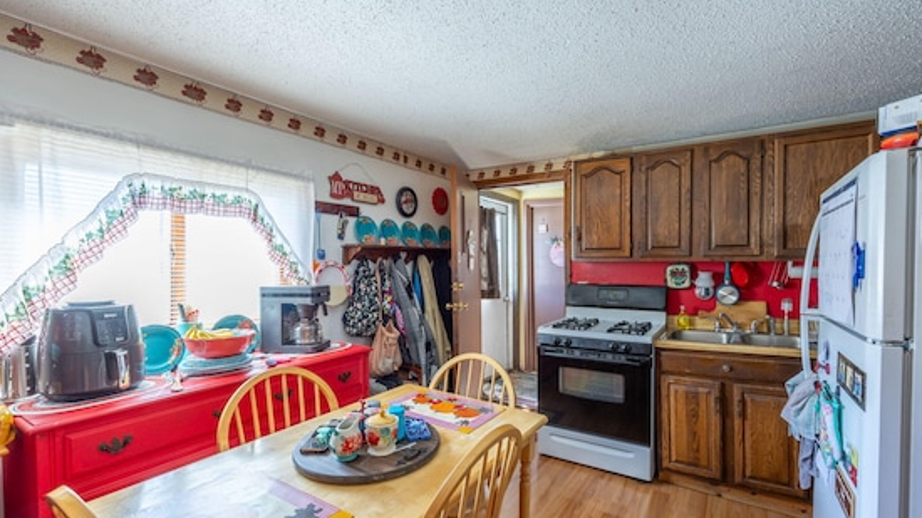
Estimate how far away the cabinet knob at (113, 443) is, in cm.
142.1
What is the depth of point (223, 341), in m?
1.836
